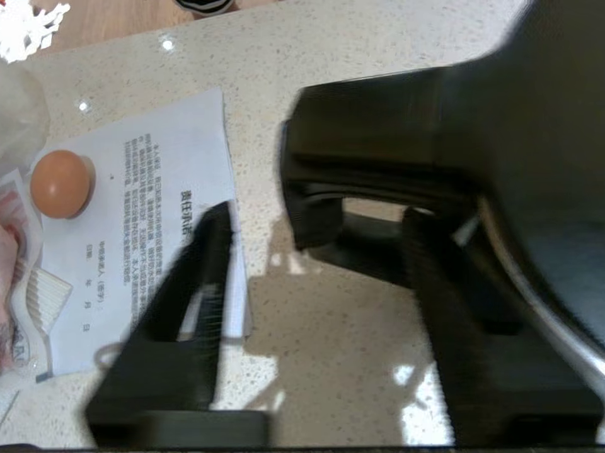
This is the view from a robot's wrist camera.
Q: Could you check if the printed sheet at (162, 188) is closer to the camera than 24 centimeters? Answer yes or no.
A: No
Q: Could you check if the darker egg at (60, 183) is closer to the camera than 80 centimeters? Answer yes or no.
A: Yes
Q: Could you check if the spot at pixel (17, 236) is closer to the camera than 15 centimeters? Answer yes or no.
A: No
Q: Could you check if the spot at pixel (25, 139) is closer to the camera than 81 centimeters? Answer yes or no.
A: Yes
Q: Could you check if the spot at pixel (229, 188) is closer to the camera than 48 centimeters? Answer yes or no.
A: Yes
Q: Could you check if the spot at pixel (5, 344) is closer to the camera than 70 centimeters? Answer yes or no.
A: Yes
